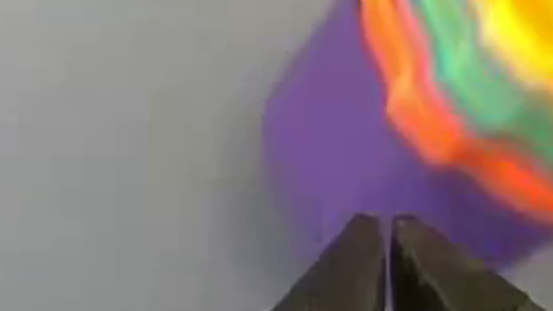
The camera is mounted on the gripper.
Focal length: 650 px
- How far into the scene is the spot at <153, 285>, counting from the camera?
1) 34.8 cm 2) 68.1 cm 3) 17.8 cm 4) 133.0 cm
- 3
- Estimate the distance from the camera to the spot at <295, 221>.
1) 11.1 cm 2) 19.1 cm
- 2
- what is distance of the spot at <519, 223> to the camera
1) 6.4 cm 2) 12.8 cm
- 2
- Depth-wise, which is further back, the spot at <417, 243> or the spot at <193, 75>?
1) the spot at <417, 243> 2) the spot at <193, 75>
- 2
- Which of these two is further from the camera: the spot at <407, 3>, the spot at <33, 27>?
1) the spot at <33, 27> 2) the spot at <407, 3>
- 1
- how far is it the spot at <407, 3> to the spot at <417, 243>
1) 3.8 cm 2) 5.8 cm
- 2
